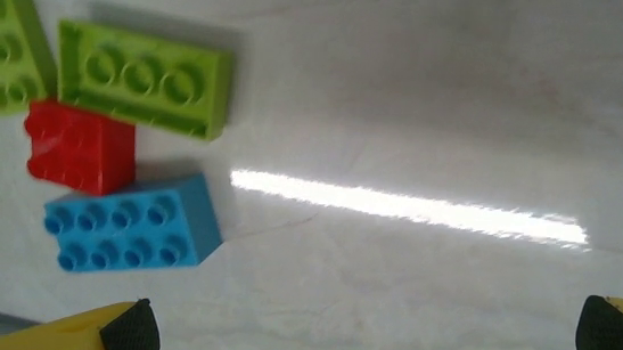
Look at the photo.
[request] For horizontal centring in the photo, must the blue brick near column 150, row 226 travel left or right? Answer in JSON.
[reply] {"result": "right"}
[request] Assuming the blue brick near column 150, row 226 stays put, should the red lego near column 82, row 153 be carried down or up in the picture to reach it? Answer in JSON.
[reply] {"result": "down"}
[request] Is the 2 cm opening of the gripper wide enough for the blue brick near column 150, row 226? Answer in JSON.
[reply] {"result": false}
[request] Identify the direction, left or right, in which the red lego near column 82, row 153 must move to be horizontally centred in the picture. Answer in JSON.
[reply] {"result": "right"}
